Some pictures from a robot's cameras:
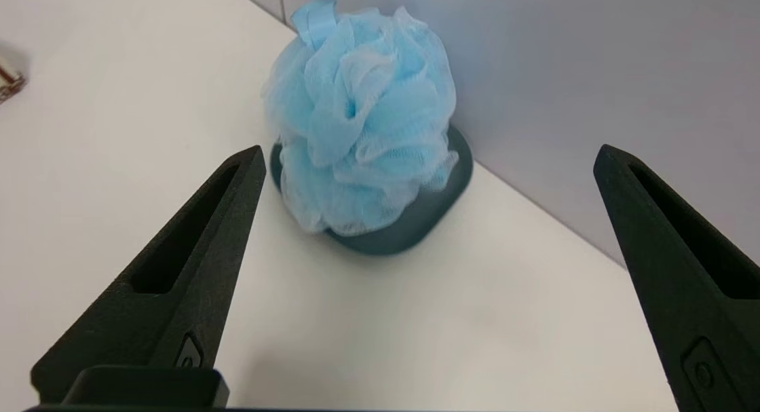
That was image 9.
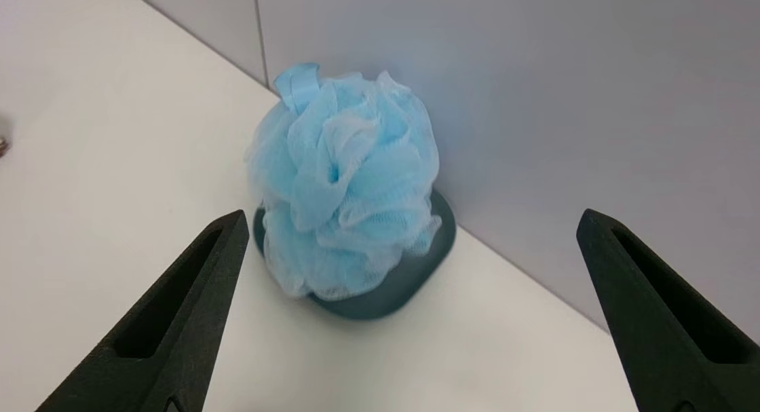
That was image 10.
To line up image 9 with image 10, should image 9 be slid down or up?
Down.
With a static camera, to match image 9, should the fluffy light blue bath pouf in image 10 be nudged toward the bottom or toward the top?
Toward the top.
